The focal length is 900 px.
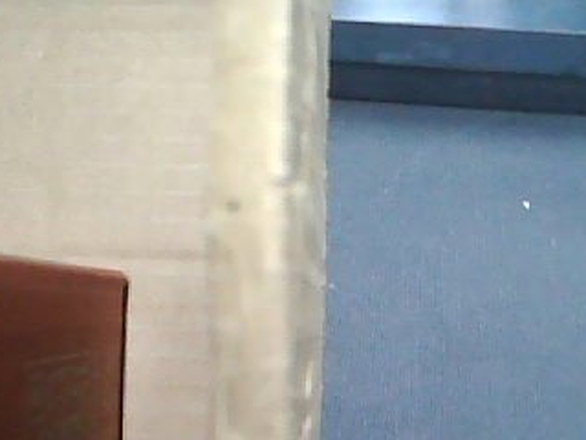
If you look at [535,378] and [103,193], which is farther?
[535,378]

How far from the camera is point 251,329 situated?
0.07m

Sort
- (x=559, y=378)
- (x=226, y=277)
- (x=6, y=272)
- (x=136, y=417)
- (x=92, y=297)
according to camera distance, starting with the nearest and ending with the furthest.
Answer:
1. (x=226, y=277)
2. (x=6, y=272)
3. (x=92, y=297)
4. (x=136, y=417)
5. (x=559, y=378)

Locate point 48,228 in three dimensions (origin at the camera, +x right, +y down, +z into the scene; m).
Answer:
(-0.073, 0.002, 0.270)

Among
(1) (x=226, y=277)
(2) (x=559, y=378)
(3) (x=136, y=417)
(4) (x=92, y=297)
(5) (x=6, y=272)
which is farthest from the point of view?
(2) (x=559, y=378)

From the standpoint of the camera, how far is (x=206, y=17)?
278mm

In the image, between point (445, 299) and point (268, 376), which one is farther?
point (445, 299)

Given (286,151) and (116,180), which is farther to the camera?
(116,180)

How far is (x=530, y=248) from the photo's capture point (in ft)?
2.09

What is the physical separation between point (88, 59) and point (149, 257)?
2.55 inches

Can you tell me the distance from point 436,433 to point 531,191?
211 mm

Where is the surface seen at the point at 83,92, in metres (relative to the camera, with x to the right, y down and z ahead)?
(-0.064, -0.039, 0.277)

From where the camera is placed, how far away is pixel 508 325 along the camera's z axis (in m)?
0.59

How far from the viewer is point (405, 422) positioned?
21.80 inches

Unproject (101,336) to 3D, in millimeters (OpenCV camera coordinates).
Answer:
(-42, 25, 195)

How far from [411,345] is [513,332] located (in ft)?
0.22

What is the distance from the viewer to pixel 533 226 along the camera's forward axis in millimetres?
650

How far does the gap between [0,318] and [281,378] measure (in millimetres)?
66

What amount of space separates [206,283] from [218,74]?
190 mm

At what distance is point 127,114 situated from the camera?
27.6 centimetres

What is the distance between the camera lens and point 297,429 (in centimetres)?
8.0

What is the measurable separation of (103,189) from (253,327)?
20.5 cm

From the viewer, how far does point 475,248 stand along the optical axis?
2.080 feet
